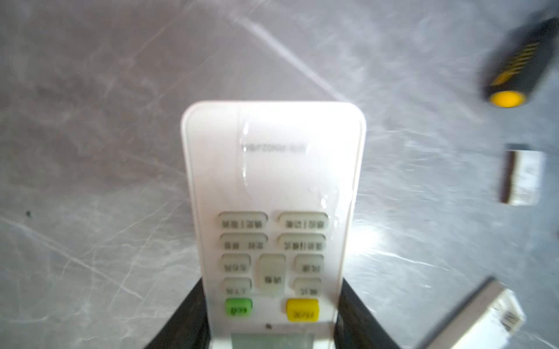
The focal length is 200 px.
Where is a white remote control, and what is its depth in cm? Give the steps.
Position in the image: (272, 168)
Edges: (194, 225), (350, 225)
Apparent size = 350 - 194 = 156 px
Physical size ≈ 4.8 cm
Depth = focal length · physical size / apparent size = 200 · 4.8 / 156 = 6.2 cm
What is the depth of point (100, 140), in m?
0.143
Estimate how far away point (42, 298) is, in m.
0.147
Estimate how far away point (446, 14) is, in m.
0.182
